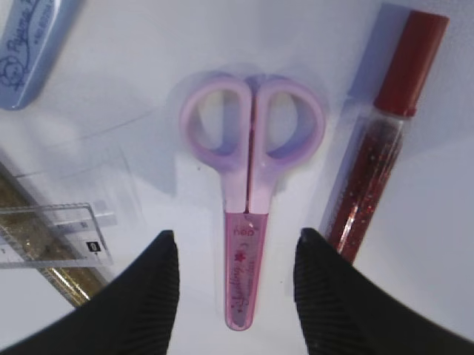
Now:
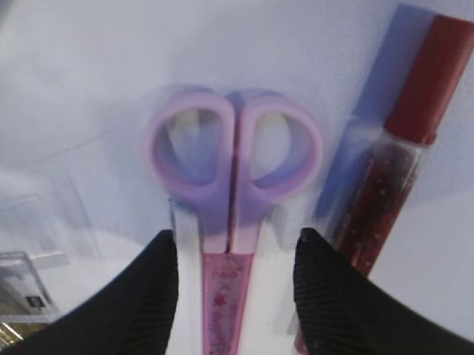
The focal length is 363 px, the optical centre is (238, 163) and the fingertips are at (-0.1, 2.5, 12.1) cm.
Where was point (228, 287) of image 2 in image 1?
[247, 244]
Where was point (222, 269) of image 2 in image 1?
[242, 228]
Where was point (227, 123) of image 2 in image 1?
[245, 102]
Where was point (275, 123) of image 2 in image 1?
[285, 103]
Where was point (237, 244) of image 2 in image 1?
[254, 205]
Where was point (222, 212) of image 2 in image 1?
[242, 178]
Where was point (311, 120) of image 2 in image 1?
[314, 99]
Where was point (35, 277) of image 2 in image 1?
[95, 225]
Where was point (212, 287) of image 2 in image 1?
[233, 243]
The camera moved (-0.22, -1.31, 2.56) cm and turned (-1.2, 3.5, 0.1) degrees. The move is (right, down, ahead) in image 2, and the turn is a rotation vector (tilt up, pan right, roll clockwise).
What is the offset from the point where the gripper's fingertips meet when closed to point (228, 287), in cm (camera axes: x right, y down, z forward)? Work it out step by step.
In image 1: (247, 244)
Lens distortion: small
Corrected for the turn = (247, 244) rotated by (1.2, -3.5, -0.1) degrees = (225, 236)
Disparity in y = 236 − 287 = -51 px
Pixels from centre = 236 − 163 = 73 px
Depth = (focal length × move down − pixels from centre × move ahead) ÷ disparity = (363 × (-1.31) − 73 × 2.56) ÷ (-51) = (-475.53 − 186.88) ÷ (-51) = -662.41 ÷ (-51) = 13.0 cm
Right of the camera = (x − centre x) × depth ÷ focal length = (228 − 238) × 13.0 ÷ 363 = -0.4 cm
Down from the camera = (y − centre y) × depth ÷ focal length = (287 − 163) × 13.0 ÷ 363 = 4.4 cm
Offset = (right, down, depth) − fingertips = (-0.4, 4.4, 13.0) − (-0.1, 2.5, 12.1) = (-0.3, 1.9, 0.9) cm
Would the fingertips close on that exact spot? no
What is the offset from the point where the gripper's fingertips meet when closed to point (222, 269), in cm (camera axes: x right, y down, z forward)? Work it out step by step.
In image 1: (242, 228)
Lens distortion: small
Corrected for the turn = (242, 228) rotated by (1.2, -3.5, -0.1) degrees = (220, 220)
Disparity in y = 220 − 269 = -49 px
Pixels from centre = 220 − 163 = 57 px
Depth = (focal length × move down − pixels from centre × move ahead) ÷ disparity = (363 × (-1.31) − 57 × 2.56) ÷ (-49) = (-475.53 − 145.92) ÷ (-49) = -621.45 ÷ (-49) = 12.7 cm
Right of the camera = (x − centre x) × depth ÷ focal length = (222 − 238) × 12.7 ÷ 363 = -0.6 cm
Down from the camera = (y − centre y) × depth ÷ focal length = (269 − 163) × 12.7 ÷ 363 = 3.7 cm
Offset = (right, down, depth) − fingertips = (-0.6, 3.7, 12.7) − (-0.1, 2.5, 12.1) = (-0.5, 1.2, 0.6) cm
Would the fingertips close on that exact spot? maybe
